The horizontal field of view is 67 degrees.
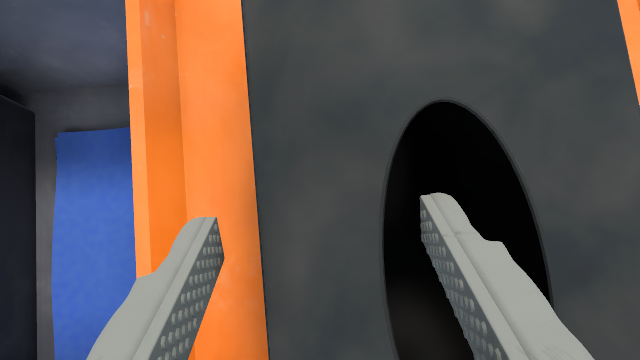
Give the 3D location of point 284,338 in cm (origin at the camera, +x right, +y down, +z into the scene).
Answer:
(-1.1, 4.9, 14.8)

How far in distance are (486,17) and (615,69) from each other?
0.146 feet

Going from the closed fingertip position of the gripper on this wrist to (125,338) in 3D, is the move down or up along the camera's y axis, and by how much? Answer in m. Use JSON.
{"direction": "down", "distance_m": 0.018}

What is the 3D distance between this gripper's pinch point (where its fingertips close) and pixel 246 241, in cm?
8.0

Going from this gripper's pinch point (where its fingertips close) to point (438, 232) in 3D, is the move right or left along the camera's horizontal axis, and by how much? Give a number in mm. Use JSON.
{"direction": "right", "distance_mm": 34}

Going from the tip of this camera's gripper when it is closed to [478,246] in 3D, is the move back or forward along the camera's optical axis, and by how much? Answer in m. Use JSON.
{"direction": "back", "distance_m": 0.043}

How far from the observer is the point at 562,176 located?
0.152 metres

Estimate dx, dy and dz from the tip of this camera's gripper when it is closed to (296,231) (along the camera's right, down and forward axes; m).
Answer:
(-0.007, 0.000, -0.015)

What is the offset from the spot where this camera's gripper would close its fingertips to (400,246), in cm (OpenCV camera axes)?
(3.8, 1.5, 6.2)

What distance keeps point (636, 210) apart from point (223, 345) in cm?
18.0

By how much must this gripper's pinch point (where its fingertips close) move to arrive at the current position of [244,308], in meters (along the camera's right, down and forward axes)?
(-0.036, 0.046, 0.065)

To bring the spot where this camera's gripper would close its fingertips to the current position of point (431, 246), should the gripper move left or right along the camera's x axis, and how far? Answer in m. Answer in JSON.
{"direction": "right", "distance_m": 0.035}

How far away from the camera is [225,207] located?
24.1 cm

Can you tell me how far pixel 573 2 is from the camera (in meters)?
0.160

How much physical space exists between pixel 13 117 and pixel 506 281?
40.2cm

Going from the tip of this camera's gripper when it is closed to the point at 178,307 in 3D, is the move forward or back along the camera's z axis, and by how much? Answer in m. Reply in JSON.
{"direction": "back", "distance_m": 0.049}

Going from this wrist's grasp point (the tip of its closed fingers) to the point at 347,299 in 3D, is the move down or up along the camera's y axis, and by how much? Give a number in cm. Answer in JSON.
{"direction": "down", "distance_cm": 2.0}

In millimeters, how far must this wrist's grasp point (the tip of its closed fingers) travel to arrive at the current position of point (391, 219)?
73

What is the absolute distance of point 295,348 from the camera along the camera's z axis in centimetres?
14.7

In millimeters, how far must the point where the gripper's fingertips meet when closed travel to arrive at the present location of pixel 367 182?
26
